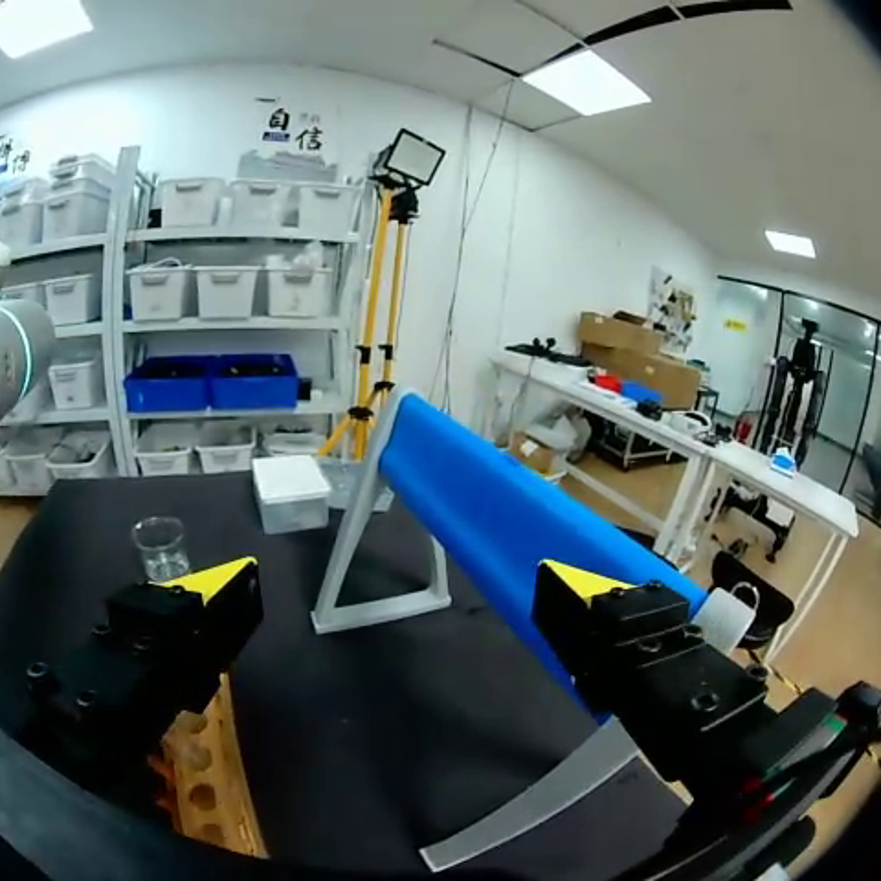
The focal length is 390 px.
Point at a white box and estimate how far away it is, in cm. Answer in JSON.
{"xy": [292, 492], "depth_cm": 53.3}
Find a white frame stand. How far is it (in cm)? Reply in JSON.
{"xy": [384, 560], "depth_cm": 51.3}
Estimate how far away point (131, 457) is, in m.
1.591
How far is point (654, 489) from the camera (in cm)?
251.7
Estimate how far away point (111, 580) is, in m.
0.371
